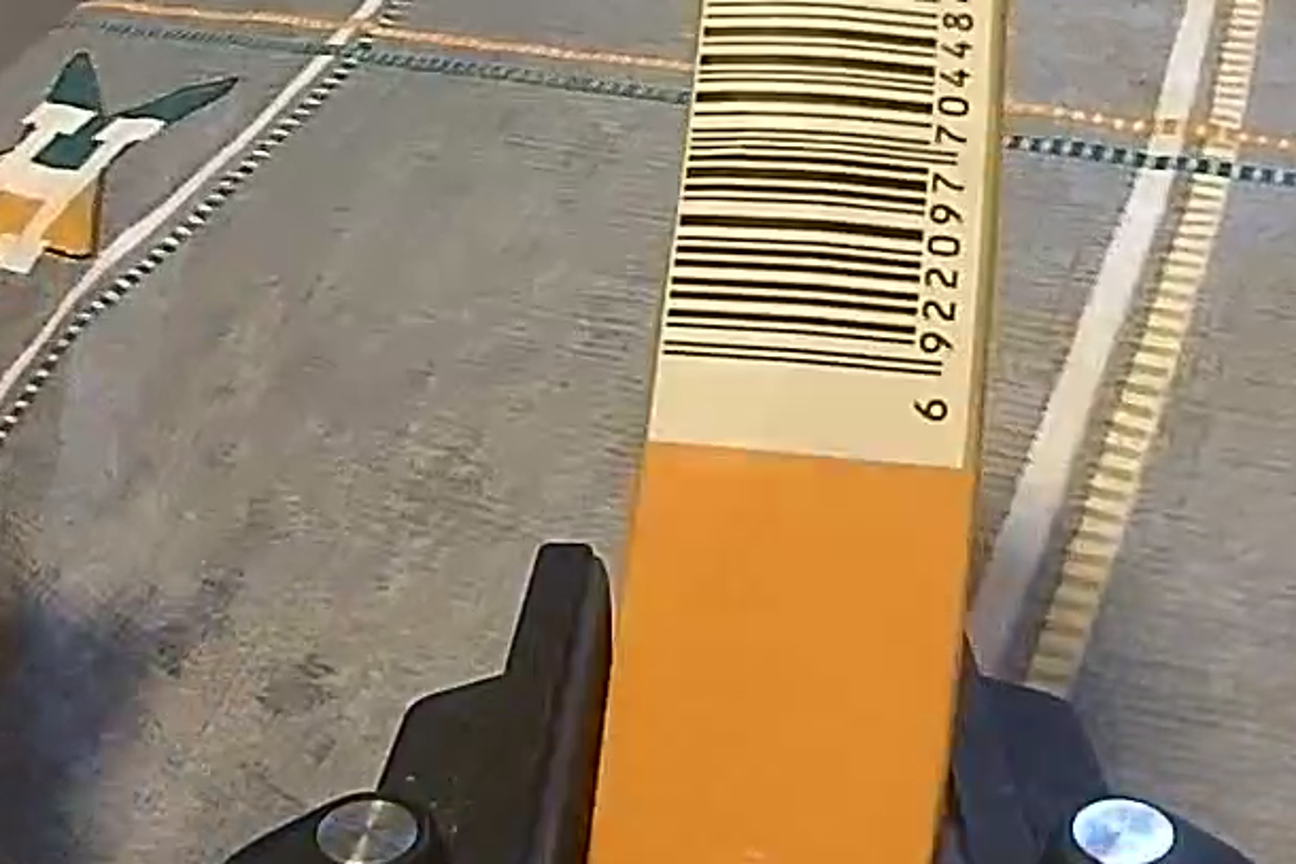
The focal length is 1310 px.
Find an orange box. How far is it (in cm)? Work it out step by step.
Pixel: (823, 393)
Endpoints: (649, 393), (983, 430)
Size in the image = sqrt((983 - 649)^2 + (430 - 393)^2) = 336 px
Real size ≈ 2.3 cm
Distance = focal length * real size / size in the image = 1310 * 2.3 / 336 = 9.0 cm
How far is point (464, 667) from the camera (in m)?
0.182
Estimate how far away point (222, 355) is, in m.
0.245
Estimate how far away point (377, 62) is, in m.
0.315
